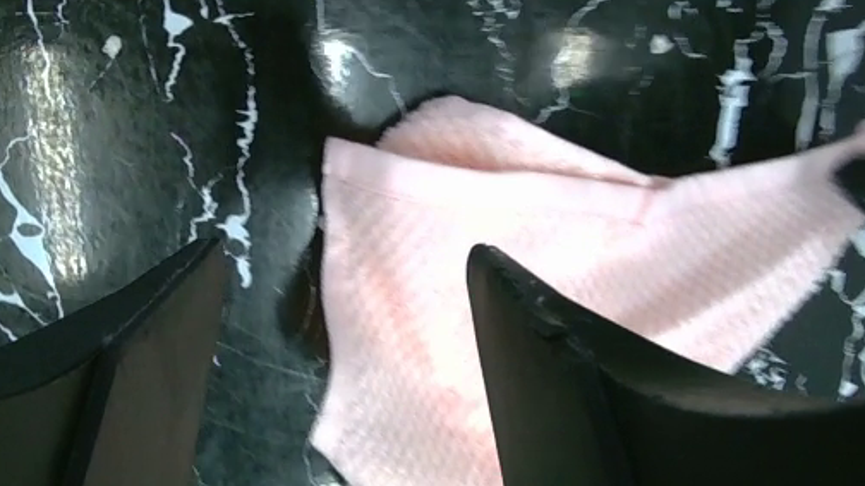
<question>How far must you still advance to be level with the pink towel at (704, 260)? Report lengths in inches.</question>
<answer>2.1</answer>
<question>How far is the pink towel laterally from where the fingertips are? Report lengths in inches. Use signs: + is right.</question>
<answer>5.1</answer>
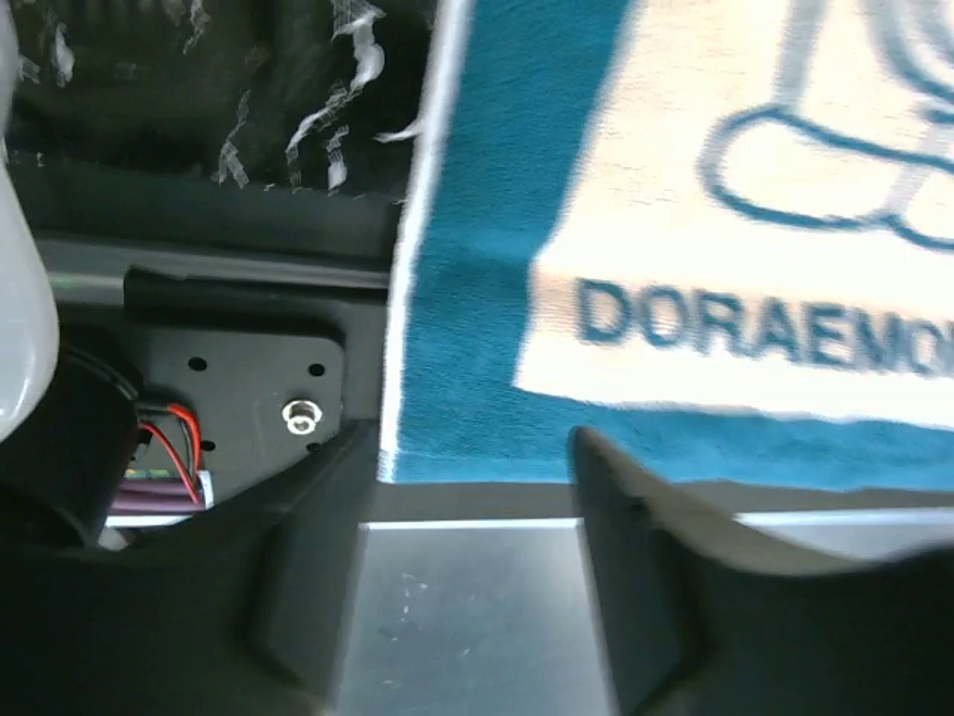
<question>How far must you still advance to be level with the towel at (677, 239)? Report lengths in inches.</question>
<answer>3.7</answer>
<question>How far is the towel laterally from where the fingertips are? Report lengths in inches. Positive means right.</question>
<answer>3.0</answer>
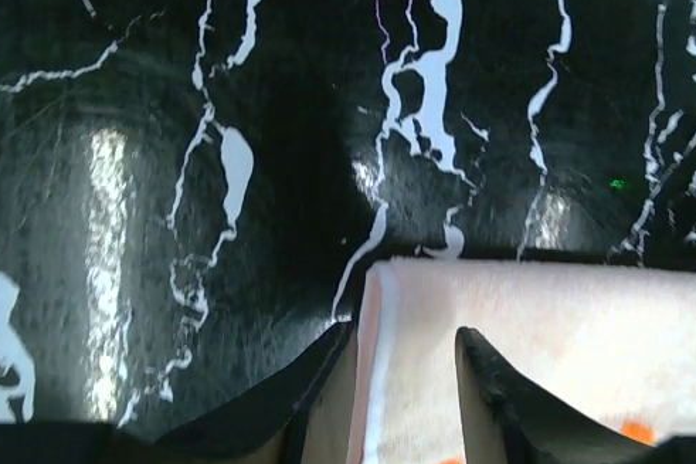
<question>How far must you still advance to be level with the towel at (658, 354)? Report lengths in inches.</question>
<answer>1.1</answer>
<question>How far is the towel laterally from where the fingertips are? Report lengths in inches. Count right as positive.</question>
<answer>3.7</answer>
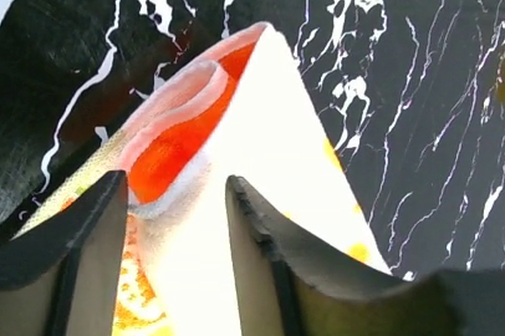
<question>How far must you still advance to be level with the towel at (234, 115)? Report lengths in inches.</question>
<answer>1.1</answer>
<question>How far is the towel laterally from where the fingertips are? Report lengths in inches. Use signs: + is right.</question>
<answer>0.8</answer>
